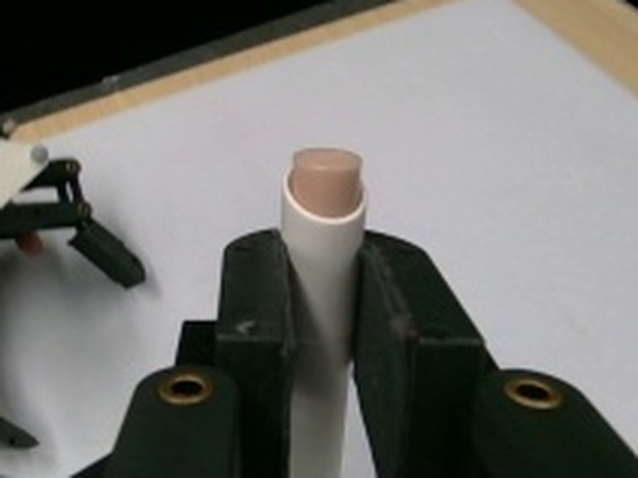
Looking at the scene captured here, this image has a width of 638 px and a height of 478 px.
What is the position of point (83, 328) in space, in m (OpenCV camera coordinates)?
(-0.123, 0.047, 0.333)

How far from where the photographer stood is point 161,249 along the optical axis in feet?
1.19

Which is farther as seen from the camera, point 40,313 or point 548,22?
point 548,22

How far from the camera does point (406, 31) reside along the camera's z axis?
1.574 feet

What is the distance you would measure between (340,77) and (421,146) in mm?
84

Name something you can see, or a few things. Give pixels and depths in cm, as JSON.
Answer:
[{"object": "white pen", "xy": [319, 328], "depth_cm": 9.9}]

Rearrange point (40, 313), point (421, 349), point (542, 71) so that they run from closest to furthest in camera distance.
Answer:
point (421, 349)
point (40, 313)
point (542, 71)

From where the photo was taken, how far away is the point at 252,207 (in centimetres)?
38.3

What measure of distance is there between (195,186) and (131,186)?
0.04 metres

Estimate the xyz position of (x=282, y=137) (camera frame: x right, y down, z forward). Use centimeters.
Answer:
(-2.4, -6.4, 41.7)

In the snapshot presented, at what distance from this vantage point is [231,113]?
0.43 metres

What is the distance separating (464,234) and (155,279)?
0.557 feet

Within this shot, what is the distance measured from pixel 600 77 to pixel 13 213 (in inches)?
14.40

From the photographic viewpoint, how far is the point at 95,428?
30.1 cm

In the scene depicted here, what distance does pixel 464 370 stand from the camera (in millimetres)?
72

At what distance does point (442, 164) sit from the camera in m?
0.40

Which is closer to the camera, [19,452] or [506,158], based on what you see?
[19,452]

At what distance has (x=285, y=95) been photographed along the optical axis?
441mm
